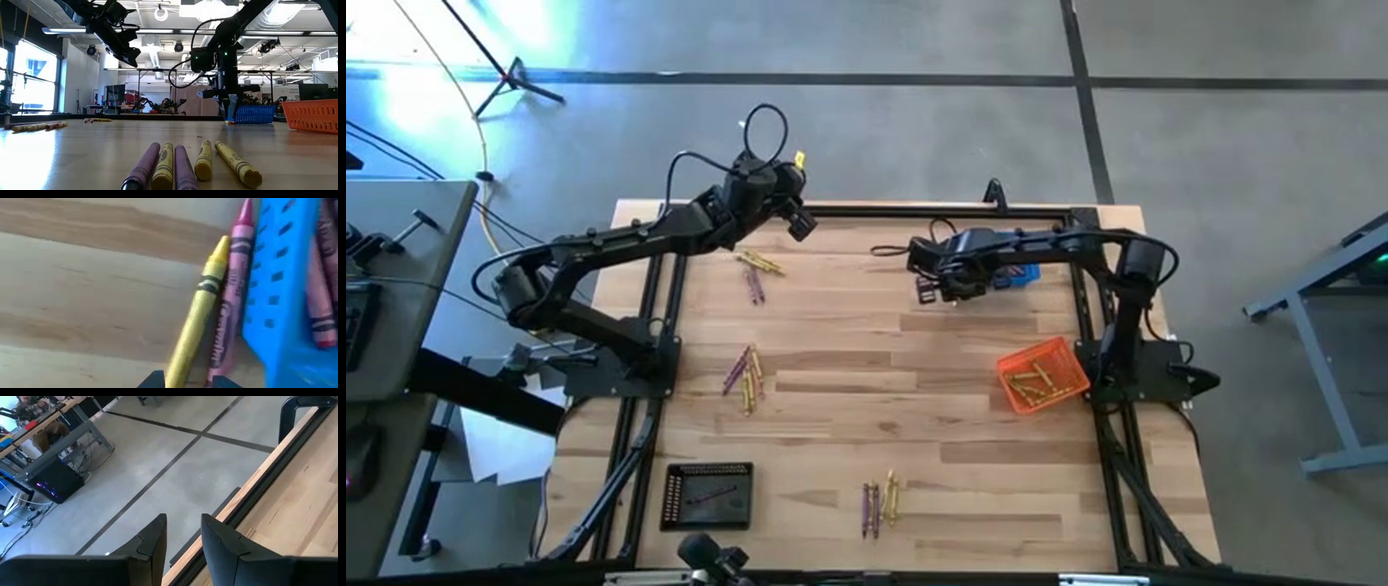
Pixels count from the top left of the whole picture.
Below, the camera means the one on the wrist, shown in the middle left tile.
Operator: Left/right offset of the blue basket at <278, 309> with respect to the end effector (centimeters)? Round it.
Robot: right 2 centimeters
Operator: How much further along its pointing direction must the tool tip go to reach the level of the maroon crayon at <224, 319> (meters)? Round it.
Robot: roughly 0.02 meters
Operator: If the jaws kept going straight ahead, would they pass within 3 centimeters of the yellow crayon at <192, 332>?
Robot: yes
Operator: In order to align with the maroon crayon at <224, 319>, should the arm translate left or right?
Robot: right
